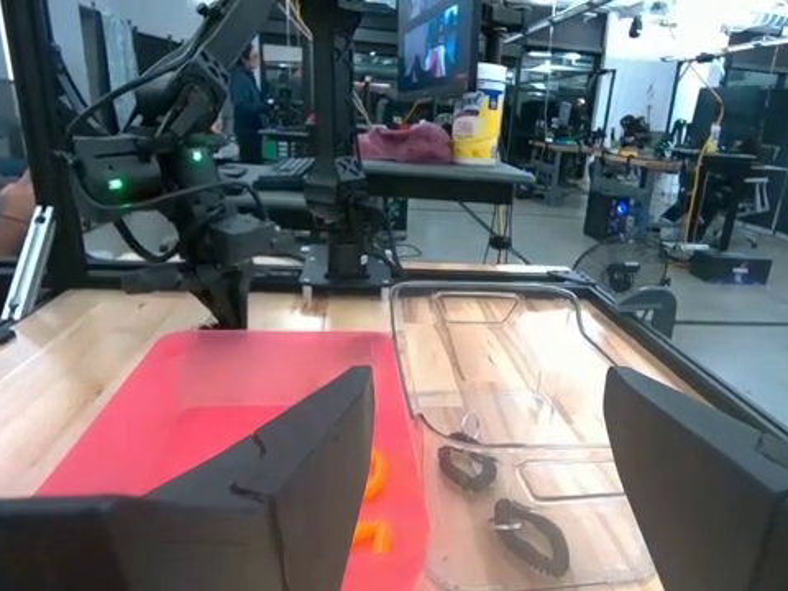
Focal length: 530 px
- The black spring keychain at (516, 516) length?
A) 2.3 in
B) 1.6 in
C) 0.8 in
D) 1.1 in
- A) 2.3 in
